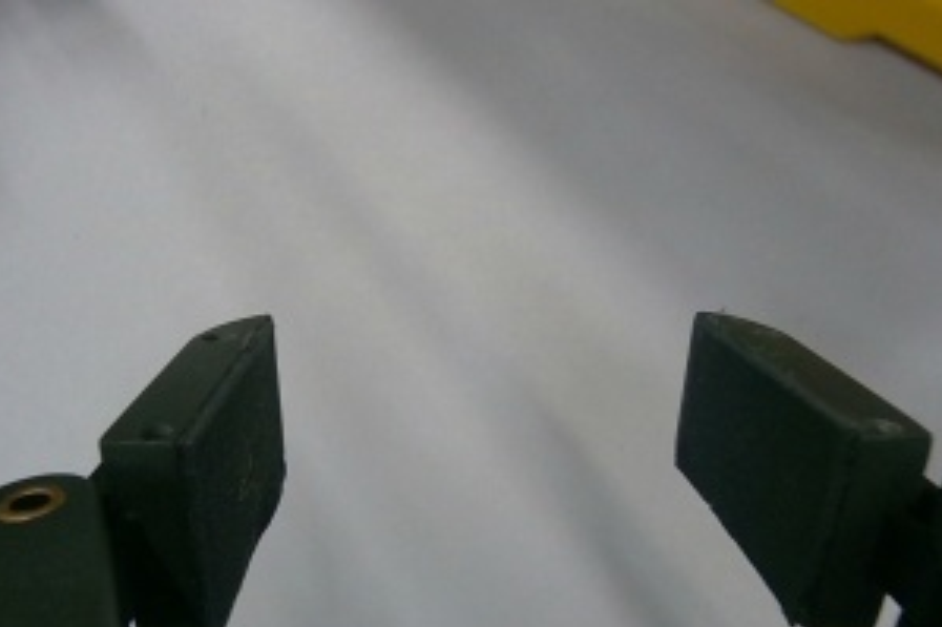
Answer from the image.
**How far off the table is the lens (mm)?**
158 millimetres.

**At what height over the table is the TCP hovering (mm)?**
52 millimetres.

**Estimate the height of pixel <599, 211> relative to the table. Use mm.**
0 millimetres.

